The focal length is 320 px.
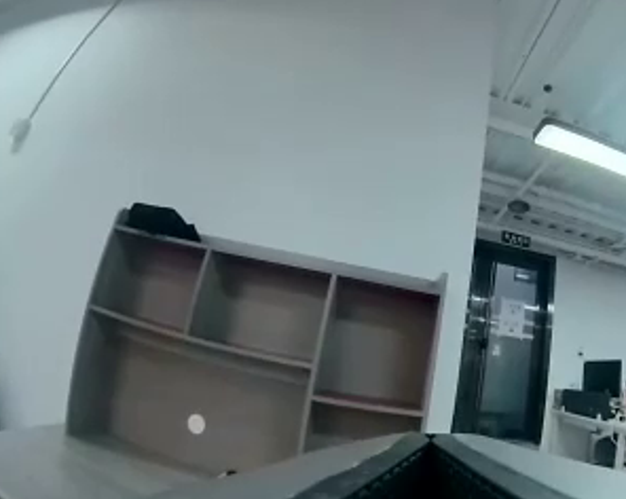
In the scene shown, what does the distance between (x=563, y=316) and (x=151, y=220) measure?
156.00 inches

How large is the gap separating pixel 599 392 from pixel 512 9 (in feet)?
10.634

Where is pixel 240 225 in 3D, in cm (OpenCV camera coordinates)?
(-20.7, -6.9, 94.6)

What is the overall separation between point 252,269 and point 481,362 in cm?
315.7

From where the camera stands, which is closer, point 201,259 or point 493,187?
point 201,259

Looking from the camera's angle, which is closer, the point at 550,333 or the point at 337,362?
the point at 337,362

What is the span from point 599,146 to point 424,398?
1760 millimetres

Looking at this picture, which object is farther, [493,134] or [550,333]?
[550,333]

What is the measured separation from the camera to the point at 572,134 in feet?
4.295

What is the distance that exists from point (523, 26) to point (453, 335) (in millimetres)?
1701

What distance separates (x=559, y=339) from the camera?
282.2cm

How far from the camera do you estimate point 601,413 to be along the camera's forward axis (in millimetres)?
1827

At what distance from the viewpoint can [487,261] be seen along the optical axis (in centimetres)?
336.0

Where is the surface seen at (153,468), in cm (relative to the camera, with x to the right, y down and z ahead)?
(-42.8, 51.2, 70.4)

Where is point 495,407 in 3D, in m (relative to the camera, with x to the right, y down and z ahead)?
(1.922, 1.780, 2.868)

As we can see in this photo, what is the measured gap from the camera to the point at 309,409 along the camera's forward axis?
0.645 m

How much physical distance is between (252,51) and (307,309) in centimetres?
100.0

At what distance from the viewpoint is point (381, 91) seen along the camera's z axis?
1.044 m

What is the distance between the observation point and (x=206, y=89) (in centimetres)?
114.9

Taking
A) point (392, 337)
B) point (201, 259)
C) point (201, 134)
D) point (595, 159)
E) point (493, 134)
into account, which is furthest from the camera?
point (493, 134)

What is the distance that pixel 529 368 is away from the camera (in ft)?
9.535

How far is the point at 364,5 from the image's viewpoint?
1.231m

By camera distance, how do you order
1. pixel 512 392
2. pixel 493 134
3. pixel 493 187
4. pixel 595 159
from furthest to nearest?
pixel 512 392 → pixel 493 187 → pixel 493 134 → pixel 595 159
